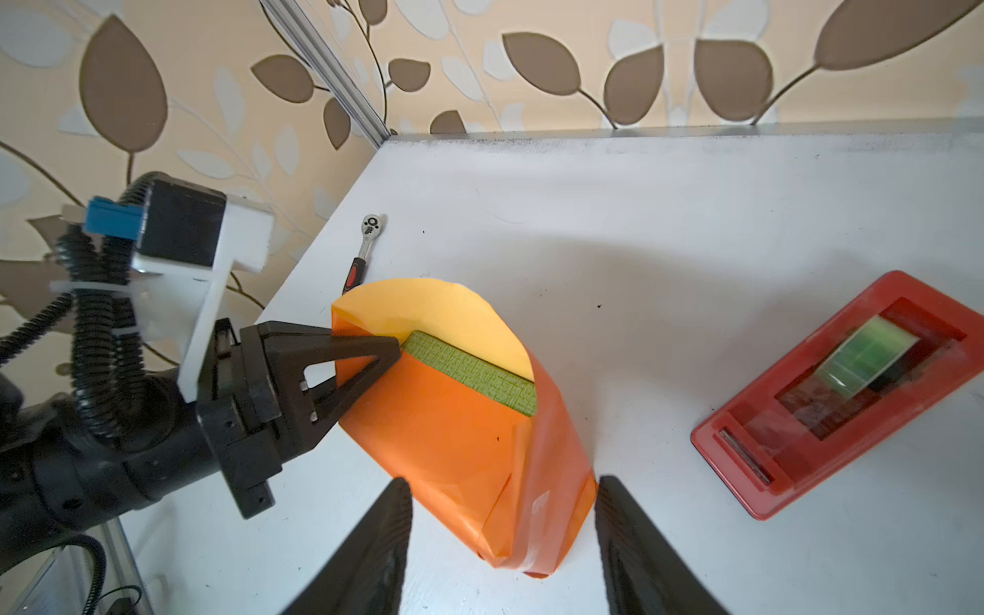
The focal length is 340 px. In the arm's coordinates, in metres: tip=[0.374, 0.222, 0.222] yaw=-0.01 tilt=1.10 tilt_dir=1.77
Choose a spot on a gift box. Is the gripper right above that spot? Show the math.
Gift box: at (473, 373)
Spot straight below the gripper: (604, 527)
Offset right in the picture ≈ -0.049 m
Offset up in the picture ≈ 0.073 m
Picture right, in the arm's axes = (cos(yaw), sin(yaw)) = (cos(-0.01), sin(-0.01)) = (1.000, -0.010)
Picture up, in the arm's axes = (-sin(yaw), cos(yaw)) = (0.010, 1.000)
Move = offset right * picture right + offset up * picture up = -0.049 * (1.000, -0.010) + 0.073 * (0.010, 1.000) = (-0.048, 0.073) m
Target = tip + move = (0.374, 0.222) + (-0.048, 0.073) = (0.326, 0.295) m
Distance to move = sqrt((-0.048)^2 + 0.073^2) = 0.087 m
Lined up (within 0.02 m)? 0.087 >= 0.02, so no
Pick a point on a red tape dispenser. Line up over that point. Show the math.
Red tape dispenser: at (841, 405)
Spot straight below the gripper: (604, 527)
Offset right in the picture ≈ 0.148 m
Offset up in the picture ≈ 0.049 m
Picture right, in the arm's axes = (cos(yaw), sin(yaw)) = (cos(-0.01), sin(-0.01)) = (1.000, -0.010)
Picture up, in the arm's axes = (-sin(yaw), cos(yaw)) = (0.010, 1.000)
Move = offset right * picture right + offset up * picture up = 0.148 * (1.000, -0.010) + 0.049 * (0.010, 1.000) = (0.148, 0.048) m
Target = tip + move = (0.374, 0.222) + (0.148, 0.048) = (0.522, 0.270) m
Distance to move = sqrt(0.148^2 + 0.048^2) = 0.156 m
Lined up already (within 0.02 m)? 0.156 >= 0.02, so no
